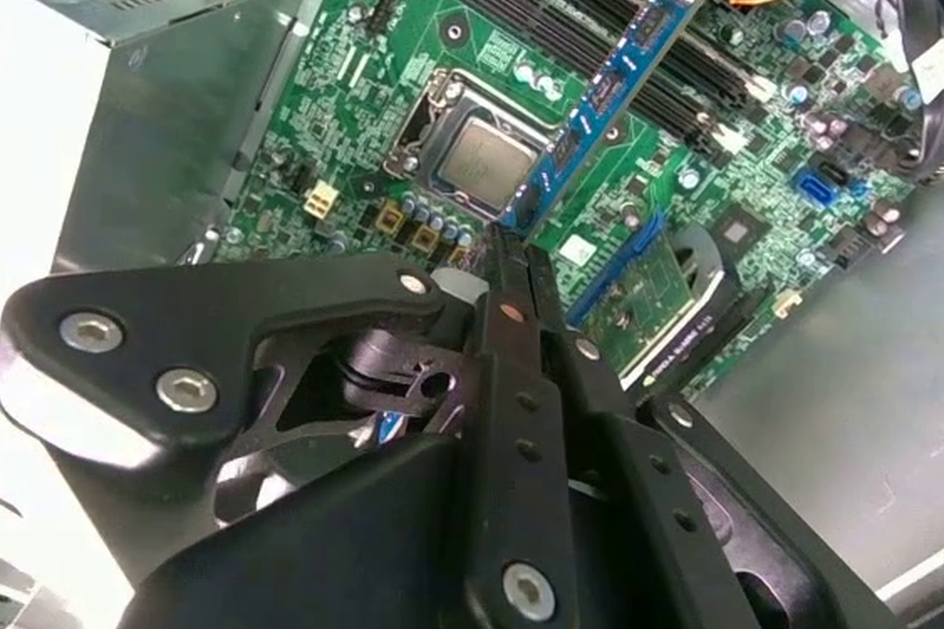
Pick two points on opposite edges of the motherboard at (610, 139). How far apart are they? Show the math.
Actual span ~ 25.3 cm
Opposite edges: (309, 40), (903, 236)
Span in pixels = sqrt((903 - 309)**2 + (236 - 40)**2) = 626 px
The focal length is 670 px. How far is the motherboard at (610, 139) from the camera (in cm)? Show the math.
Distance = focal length * actual span / span in pixels = 670 * 25.3 / 626 = 27.1 cm
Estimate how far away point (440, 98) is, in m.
0.269
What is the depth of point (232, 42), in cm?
20.7
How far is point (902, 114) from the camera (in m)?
0.255
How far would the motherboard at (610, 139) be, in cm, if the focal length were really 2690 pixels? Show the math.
Distance = focal length * actual span / span in pixels = 2690 * 25.3 / 626 = 108.7 cm
